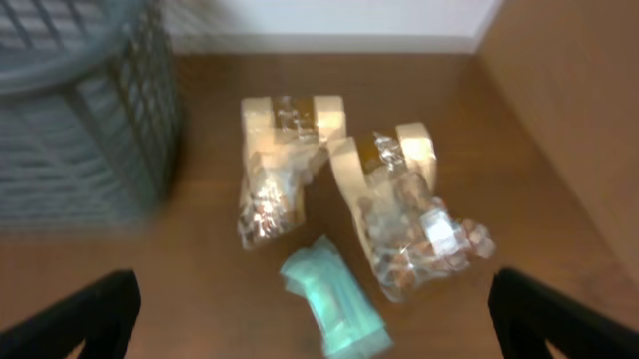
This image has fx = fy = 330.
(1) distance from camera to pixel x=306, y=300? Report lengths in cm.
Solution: 38.6
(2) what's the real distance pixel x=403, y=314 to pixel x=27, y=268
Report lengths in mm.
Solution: 442
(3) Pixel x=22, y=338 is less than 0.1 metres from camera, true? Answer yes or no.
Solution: yes
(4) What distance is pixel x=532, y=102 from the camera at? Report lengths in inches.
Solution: 23.0
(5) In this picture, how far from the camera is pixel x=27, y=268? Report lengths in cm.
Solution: 36.8
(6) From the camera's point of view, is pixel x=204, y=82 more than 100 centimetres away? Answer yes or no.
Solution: no
